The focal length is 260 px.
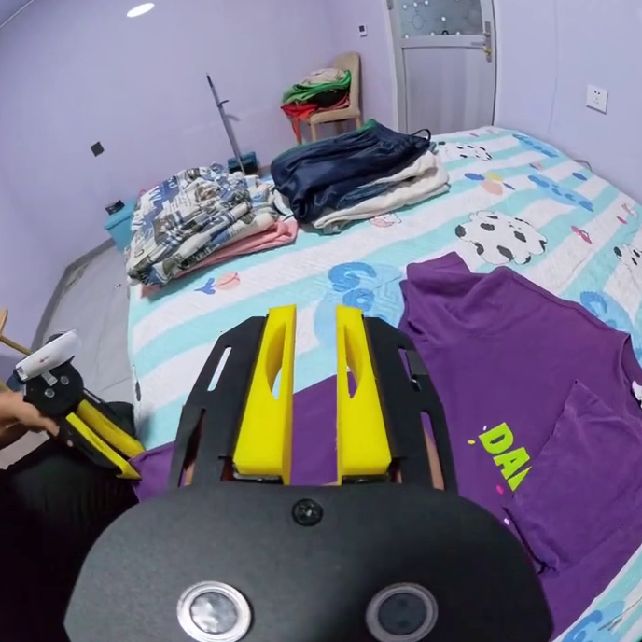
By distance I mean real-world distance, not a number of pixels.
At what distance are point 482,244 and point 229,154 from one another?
2539 millimetres

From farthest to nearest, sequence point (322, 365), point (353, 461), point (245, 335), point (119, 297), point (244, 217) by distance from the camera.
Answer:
1. point (119, 297)
2. point (244, 217)
3. point (322, 365)
4. point (245, 335)
5. point (353, 461)

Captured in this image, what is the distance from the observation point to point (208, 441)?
0.06m

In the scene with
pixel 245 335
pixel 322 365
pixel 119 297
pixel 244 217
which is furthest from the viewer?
pixel 119 297

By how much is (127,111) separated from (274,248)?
251.3cm

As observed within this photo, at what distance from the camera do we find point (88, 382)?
1267 millimetres

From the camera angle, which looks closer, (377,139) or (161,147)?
(377,139)

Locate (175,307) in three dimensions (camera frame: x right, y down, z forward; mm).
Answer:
(-289, -25, 475)

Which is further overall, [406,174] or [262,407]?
[406,174]

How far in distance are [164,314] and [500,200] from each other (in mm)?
849

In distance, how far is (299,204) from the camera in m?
0.54

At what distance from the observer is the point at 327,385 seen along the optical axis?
1.145ft

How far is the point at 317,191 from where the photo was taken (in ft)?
1.75

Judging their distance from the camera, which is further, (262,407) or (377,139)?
(377,139)

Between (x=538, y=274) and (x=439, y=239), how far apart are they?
21.5cm

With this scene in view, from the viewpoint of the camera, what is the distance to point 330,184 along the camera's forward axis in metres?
0.53

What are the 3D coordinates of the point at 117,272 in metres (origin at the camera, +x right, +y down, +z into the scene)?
(-1.836, -0.425, 1.910)

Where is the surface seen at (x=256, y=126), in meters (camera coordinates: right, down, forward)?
(-0.621, -1.864, 2.058)

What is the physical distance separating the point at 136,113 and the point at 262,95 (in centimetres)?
118.5

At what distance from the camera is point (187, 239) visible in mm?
471

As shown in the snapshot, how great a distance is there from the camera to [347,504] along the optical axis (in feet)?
0.16

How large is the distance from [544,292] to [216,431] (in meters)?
0.52

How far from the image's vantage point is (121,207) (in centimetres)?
193.7
